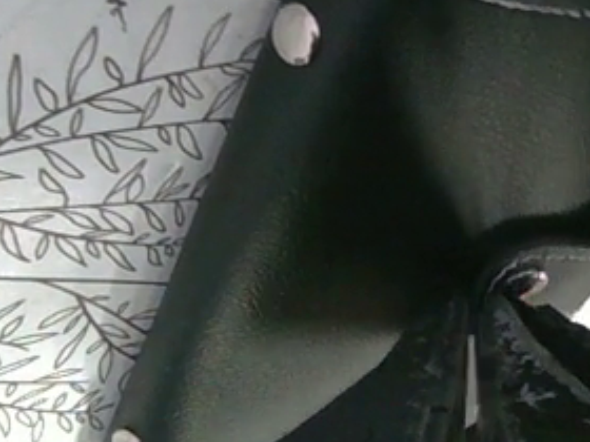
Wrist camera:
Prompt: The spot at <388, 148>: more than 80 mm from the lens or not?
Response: Yes

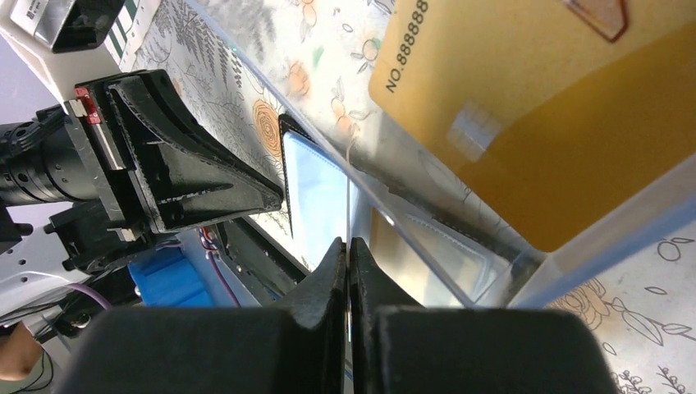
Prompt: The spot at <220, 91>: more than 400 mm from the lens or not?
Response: No

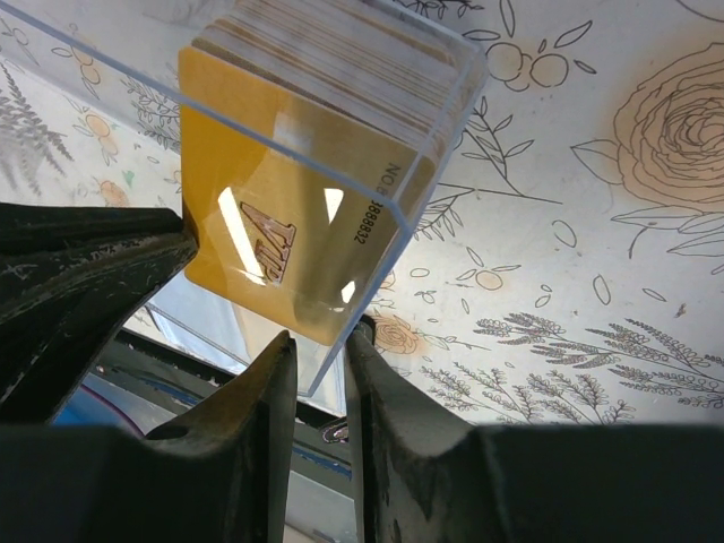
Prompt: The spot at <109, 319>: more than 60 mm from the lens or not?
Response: Yes

